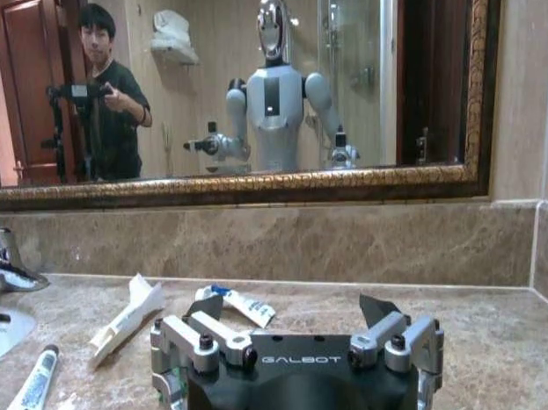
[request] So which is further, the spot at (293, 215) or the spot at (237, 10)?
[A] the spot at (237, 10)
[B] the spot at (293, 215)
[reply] [A] the spot at (237, 10)
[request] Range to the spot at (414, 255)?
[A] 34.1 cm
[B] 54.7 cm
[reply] [B] 54.7 cm
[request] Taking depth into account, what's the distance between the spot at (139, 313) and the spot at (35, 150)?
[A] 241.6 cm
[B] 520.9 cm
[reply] [A] 241.6 cm
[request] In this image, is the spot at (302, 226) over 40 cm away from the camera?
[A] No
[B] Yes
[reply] [B] Yes
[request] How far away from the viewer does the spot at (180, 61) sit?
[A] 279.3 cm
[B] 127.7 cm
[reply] [A] 279.3 cm
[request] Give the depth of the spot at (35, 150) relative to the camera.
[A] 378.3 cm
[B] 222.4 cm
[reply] [B] 222.4 cm
